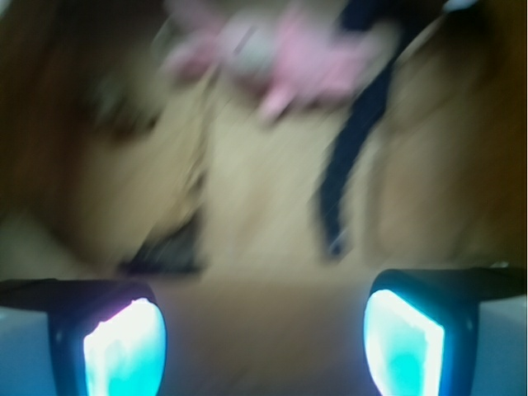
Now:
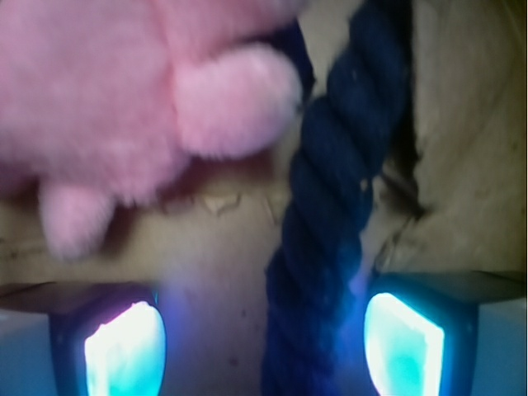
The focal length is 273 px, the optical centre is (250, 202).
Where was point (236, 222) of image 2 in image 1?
[323, 136]
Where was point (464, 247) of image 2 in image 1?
[402, 168]
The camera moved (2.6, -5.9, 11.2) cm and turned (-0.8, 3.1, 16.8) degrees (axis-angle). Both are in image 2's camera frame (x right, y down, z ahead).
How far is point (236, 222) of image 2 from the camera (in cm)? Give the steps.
Match in image 1: (323, 136)
Lens distortion: small
Without the rotation = (323, 136) rotated by (0.8, -3.1, -16.8) degrees = (285, 117)
Shift in y = 117 - 222 = -105 px
Pixels from centre = 117 - 202 = -85 px
Depth = (focal length × move down - pixels from centre × move ahead) / shift = (273 × (-5.9) - (-85) × 11.2) / (-105) = (-1610.7 - (-952)) / (-105) = -658.7 / (-105) = 6.3 cm
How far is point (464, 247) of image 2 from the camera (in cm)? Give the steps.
Match in image 1: (402, 168)
Lens distortion: too large to triangulate
Estimated depth ≈ 6.0 cm
